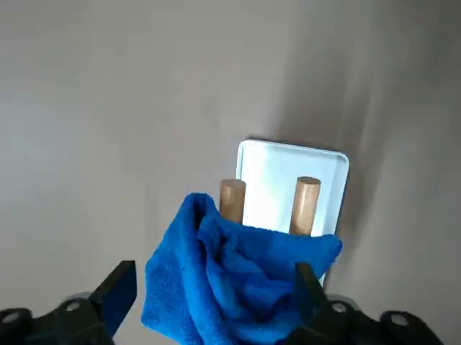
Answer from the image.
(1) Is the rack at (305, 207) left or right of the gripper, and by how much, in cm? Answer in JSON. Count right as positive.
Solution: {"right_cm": 5.4}
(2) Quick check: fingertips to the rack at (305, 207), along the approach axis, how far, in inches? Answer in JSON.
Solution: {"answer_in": 0.9}
